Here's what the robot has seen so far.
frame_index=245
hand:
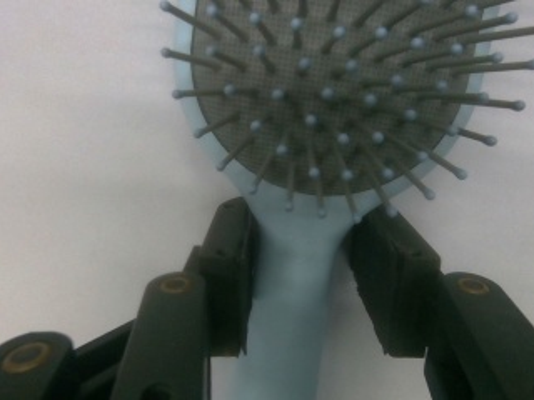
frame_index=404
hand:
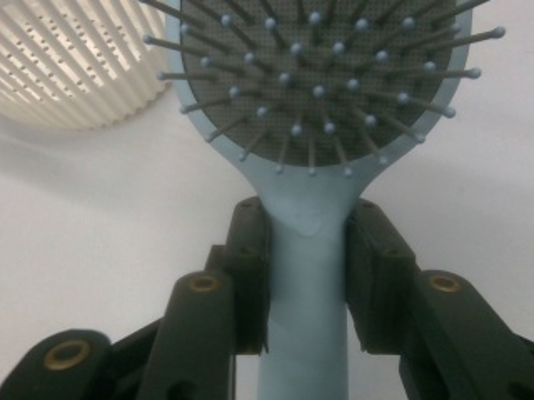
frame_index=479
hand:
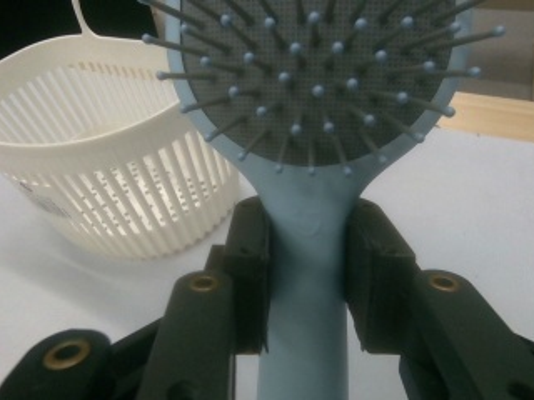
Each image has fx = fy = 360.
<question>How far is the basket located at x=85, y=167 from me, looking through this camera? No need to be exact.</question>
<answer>About 17 cm.</answer>
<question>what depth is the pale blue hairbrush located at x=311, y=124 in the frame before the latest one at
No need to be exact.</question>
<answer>About 8 cm.</answer>
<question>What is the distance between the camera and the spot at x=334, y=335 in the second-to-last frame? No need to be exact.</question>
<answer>About 9 cm.</answer>
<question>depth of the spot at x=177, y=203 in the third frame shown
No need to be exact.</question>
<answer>About 21 cm.</answer>
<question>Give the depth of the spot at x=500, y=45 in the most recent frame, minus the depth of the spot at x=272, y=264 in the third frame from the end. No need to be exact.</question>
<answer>165 cm.</answer>
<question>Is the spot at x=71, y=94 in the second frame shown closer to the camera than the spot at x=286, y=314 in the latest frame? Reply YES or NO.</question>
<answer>NO.</answer>
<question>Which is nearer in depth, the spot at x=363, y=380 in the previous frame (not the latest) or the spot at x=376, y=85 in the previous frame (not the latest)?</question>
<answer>The spot at x=376, y=85 in the previous frame (not the latest).</answer>
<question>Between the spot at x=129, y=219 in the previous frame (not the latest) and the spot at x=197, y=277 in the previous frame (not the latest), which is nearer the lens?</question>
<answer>The spot at x=197, y=277 in the previous frame (not the latest).</answer>
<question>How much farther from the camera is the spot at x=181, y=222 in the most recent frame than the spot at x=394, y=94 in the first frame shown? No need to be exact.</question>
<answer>15 cm.</answer>
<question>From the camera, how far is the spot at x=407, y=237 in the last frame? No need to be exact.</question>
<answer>About 23 cm.</answer>
